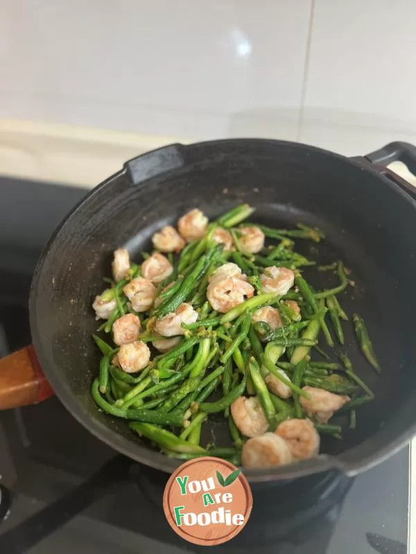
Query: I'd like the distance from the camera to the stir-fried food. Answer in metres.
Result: From the look of it, the stir-fried food is 0.613 meters from the camera.
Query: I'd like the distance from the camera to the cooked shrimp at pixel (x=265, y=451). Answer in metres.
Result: From the look of it, the cooked shrimp at pixel (x=265, y=451) is 0.517 meters from the camera.
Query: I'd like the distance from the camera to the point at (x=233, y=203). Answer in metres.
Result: From the look of it, the point at (x=233, y=203) is 0.749 meters from the camera.
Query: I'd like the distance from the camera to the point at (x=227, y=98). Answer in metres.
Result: From the look of it, the point at (x=227, y=98) is 0.739 meters from the camera.
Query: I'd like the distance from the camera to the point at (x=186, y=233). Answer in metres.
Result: From the look of it, the point at (x=186, y=233) is 0.714 meters from the camera.
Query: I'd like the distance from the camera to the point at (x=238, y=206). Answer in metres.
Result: From the look of it, the point at (x=238, y=206) is 0.747 meters from the camera.
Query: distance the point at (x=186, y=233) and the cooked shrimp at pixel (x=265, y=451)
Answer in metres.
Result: The segment joining the point at (x=186, y=233) and the cooked shrimp at pixel (x=265, y=451) has a length of 0.257 meters.
